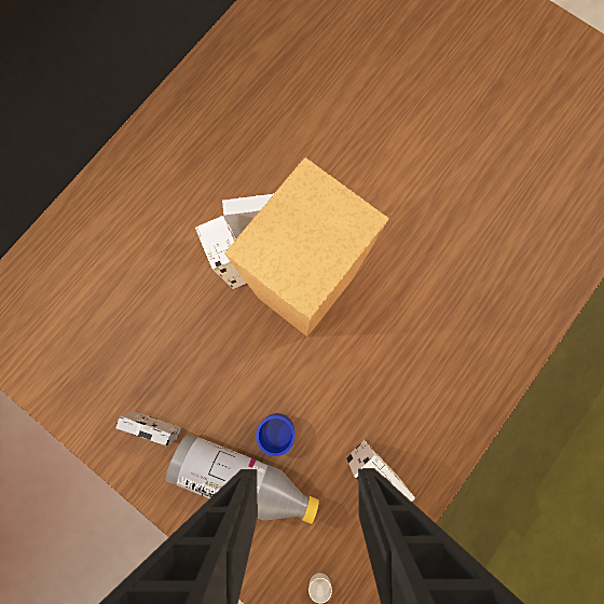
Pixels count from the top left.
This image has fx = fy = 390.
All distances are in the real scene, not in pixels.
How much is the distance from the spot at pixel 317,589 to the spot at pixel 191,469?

240 millimeters

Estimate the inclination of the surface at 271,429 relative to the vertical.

90°

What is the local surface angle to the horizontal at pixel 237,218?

89°

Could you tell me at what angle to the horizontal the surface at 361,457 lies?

90°

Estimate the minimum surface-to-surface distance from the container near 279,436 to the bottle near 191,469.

13 millimeters

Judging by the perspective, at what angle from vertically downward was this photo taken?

8°

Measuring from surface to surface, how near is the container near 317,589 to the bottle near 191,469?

77 millimeters

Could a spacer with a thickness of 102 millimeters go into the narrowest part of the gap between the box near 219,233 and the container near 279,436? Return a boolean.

true

